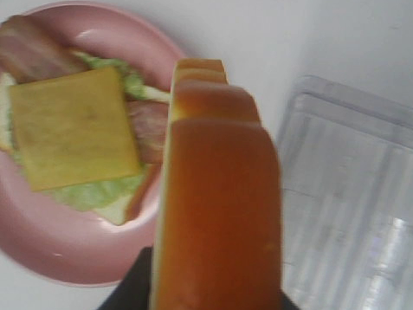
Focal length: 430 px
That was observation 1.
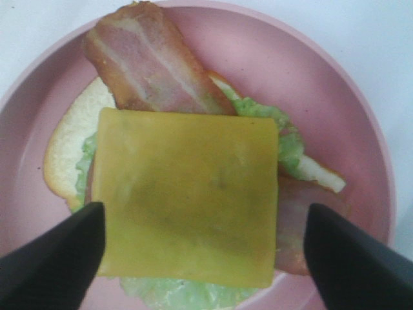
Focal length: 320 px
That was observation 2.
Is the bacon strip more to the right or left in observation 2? left
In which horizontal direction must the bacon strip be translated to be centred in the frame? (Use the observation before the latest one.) right
